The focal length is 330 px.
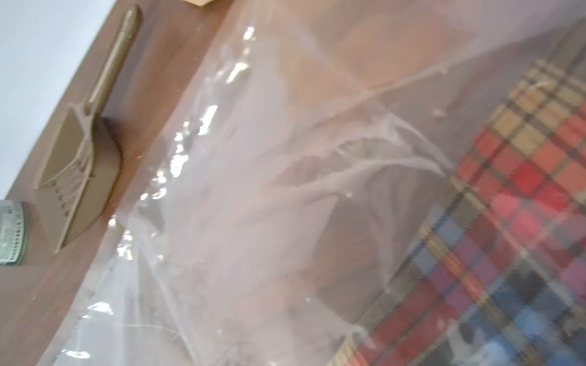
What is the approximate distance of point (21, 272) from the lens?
0.442m

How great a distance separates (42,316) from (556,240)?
451 millimetres

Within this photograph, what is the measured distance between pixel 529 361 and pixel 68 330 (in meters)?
0.377

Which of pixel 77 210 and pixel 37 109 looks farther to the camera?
pixel 37 109

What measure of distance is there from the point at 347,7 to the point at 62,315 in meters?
0.363

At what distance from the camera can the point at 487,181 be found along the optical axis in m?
0.112

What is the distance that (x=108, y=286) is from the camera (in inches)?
11.92

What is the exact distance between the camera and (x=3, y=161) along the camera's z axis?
1.906 ft

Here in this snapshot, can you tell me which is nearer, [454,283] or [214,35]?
[454,283]

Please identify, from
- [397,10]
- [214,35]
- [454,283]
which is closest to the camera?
[454,283]

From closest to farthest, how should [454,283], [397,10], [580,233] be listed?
1. [580,233]
2. [454,283]
3. [397,10]

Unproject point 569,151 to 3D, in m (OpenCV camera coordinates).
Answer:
(0.088, -0.010, 0.093)

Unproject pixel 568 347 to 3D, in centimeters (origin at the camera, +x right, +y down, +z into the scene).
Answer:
(8.2, 4.5, 8.3)

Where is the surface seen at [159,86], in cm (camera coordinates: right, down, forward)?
(-11.2, -7.6, 31.2)

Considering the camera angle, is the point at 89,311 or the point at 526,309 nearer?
the point at 526,309

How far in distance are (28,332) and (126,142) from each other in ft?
0.754

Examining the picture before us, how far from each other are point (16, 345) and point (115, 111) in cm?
26.5

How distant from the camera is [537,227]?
0.096 m

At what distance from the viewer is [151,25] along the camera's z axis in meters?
0.357

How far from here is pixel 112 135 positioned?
35.4 centimetres

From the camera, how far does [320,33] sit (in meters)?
0.185

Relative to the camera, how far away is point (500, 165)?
11.0 centimetres

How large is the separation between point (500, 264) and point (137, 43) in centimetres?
37.6
